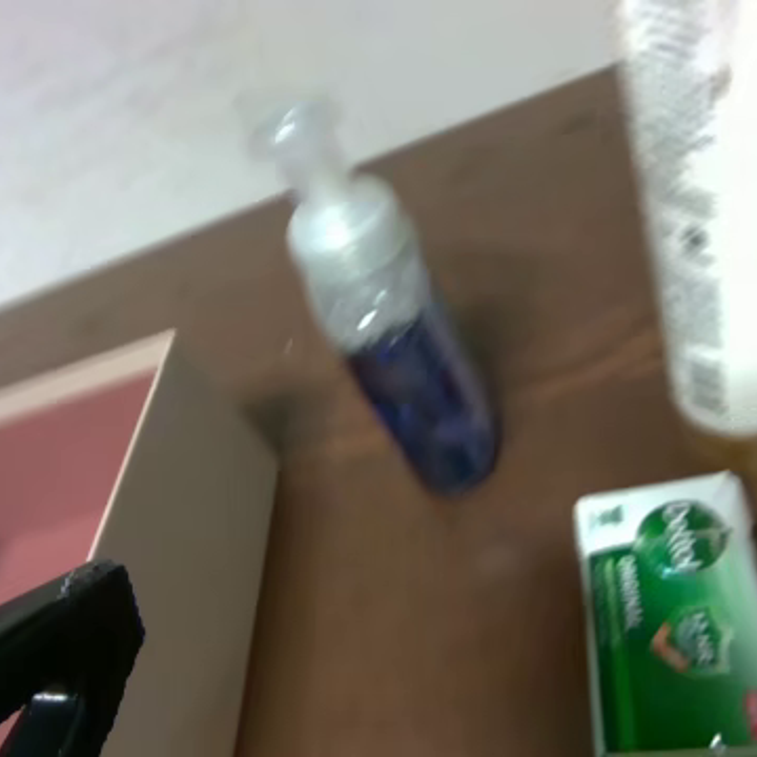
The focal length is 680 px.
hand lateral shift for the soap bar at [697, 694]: 7 centimetres to the right
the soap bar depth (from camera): 18 centimetres
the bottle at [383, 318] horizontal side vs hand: left
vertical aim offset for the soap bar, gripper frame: 8 centimetres down
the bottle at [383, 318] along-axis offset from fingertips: 15 centimetres
